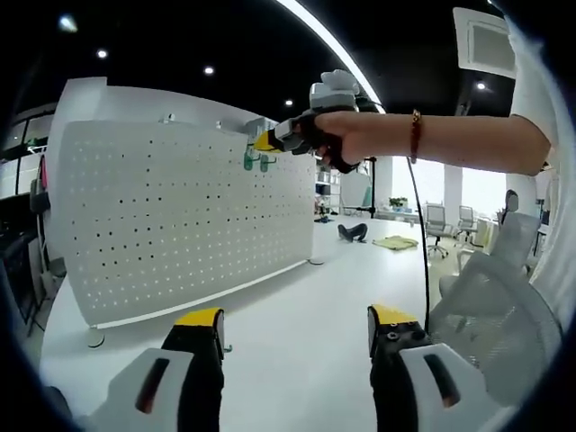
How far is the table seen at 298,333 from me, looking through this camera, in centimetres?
29.8 cm
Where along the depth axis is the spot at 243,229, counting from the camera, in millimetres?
445 mm
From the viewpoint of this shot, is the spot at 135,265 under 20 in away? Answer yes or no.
yes
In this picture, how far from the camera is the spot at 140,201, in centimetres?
25.3 cm
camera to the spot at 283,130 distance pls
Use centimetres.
25.6 cm
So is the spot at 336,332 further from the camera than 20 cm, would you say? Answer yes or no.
yes
